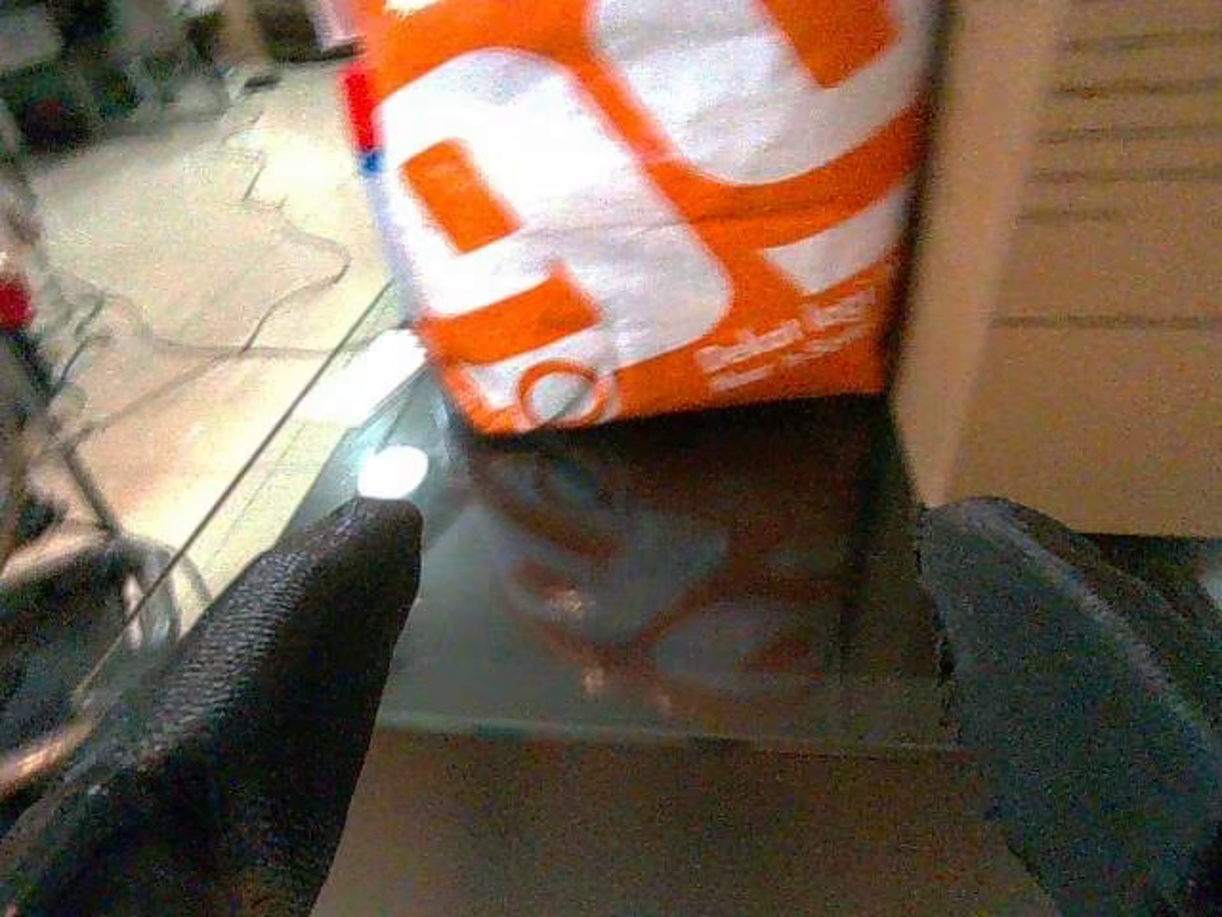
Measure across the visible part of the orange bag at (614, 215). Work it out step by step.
Real size ≈ 27.6 cm
Edges: (394, 215), (904, 215)
Size in the image = 904 − 394 = 510 px
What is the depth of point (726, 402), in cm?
46.2
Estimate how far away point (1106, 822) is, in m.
0.07
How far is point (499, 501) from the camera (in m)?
0.46
